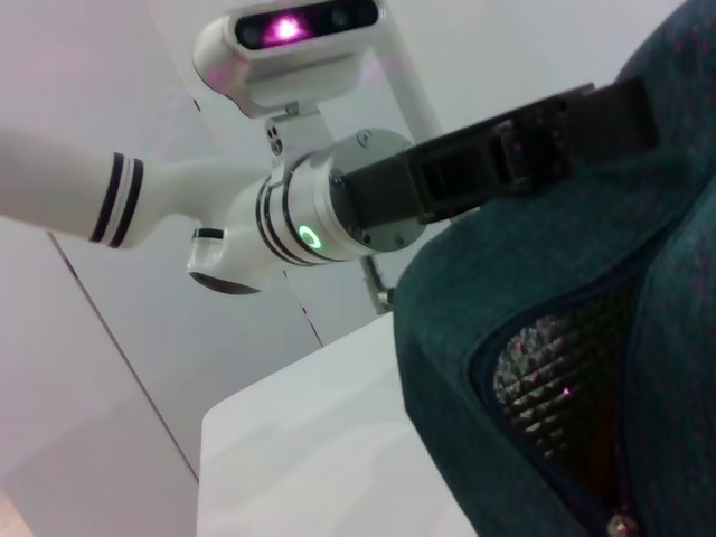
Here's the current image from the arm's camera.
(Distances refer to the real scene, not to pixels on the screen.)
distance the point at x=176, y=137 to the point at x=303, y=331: 1.5 ft
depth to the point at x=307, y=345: 4.7 ft
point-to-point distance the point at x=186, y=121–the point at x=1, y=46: 1.2 ft
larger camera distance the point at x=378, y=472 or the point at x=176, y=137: the point at x=176, y=137
